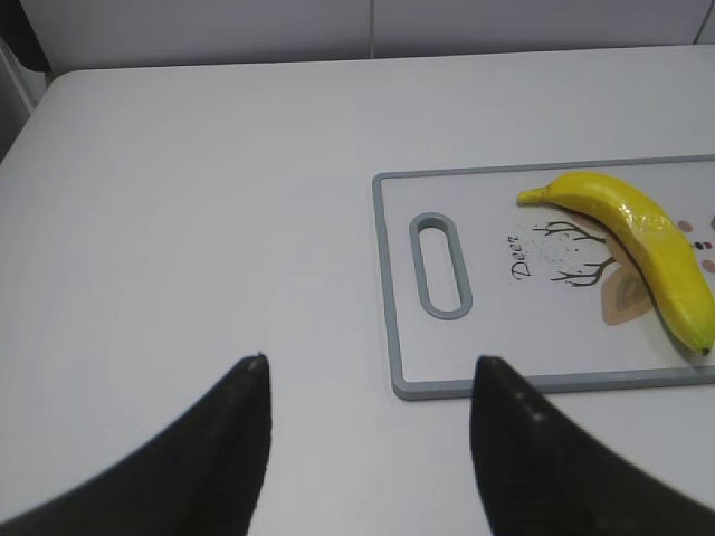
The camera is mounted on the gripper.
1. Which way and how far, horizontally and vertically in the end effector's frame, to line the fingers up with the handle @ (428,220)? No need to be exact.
2 inches right, then 3 inches down
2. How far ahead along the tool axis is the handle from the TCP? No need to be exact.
14 inches
